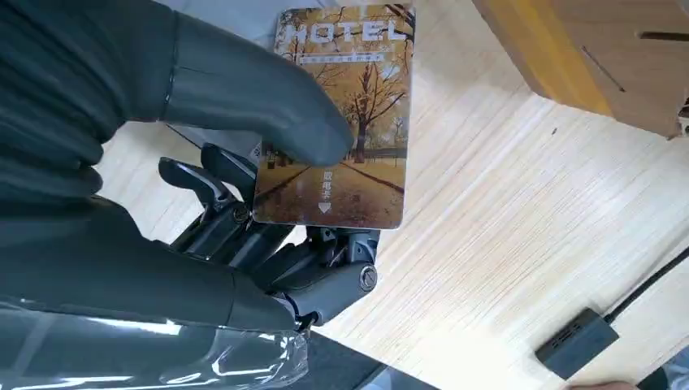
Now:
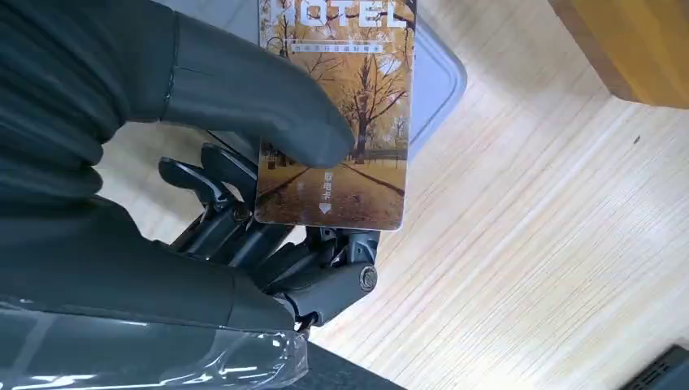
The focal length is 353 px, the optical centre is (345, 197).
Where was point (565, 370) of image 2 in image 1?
[495, 331]
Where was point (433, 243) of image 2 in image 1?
hidden
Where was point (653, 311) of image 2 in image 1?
[569, 280]
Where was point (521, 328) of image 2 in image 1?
[456, 295]
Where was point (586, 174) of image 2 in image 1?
[511, 160]
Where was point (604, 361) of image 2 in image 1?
[528, 323]
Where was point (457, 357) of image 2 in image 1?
[400, 321]
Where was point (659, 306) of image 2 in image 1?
[574, 275]
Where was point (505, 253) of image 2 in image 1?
[441, 230]
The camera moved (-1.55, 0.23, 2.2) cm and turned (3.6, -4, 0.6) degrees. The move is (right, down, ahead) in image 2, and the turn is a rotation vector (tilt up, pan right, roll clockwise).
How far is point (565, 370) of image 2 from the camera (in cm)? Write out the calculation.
In image 1: (495, 331)
Lens distortion: small
With the camera's turn undone = (495, 331) rotated by (-3.6, 4, -0.6) degrees = (531, 360)
Parallax in x = 531 − 565 = -34 px
Pixels from centre = 531 − 345 = 186 px
Depth = (focal length × move right − pixels from centre × move ahead) / parallax = (353 × (-1.55) − 186 × 2.2) / (-34) = (-547.15 − 409.2) / (-34) = -956.35 / (-34) = 28.1 cm
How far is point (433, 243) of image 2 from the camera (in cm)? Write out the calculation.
In image 1: hidden, so can't triangulate
Depth ≈ 20.8 cm
